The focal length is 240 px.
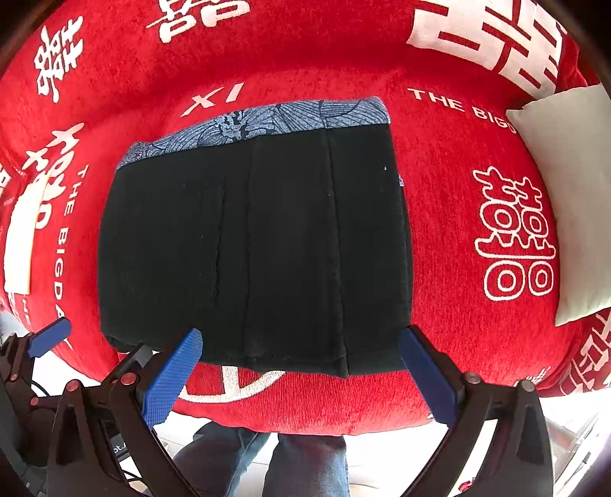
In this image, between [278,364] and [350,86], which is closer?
[278,364]

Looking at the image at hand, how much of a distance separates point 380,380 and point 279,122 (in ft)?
0.805

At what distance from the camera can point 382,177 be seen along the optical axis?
138mm

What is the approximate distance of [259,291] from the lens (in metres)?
0.148

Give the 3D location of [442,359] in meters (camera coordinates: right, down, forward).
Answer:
(0.056, 0.040, 0.076)

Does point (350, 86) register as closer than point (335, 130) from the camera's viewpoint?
No

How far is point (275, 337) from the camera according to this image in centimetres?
13.9

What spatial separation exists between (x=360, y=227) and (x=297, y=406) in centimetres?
19.0

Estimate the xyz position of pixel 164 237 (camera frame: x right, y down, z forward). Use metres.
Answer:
(-0.109, -0.018, 0.163)

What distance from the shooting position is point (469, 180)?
0.718 ft

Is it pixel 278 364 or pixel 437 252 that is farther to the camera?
pixel 437 252

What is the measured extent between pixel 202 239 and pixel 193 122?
242 millimetres

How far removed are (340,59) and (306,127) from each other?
0.237m

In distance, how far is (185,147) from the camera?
0.167m

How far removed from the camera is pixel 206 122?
164 mm

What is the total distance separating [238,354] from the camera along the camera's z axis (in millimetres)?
143

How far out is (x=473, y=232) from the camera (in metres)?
0.207

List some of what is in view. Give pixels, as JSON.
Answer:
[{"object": "cream cushion", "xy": [565, 199]}]
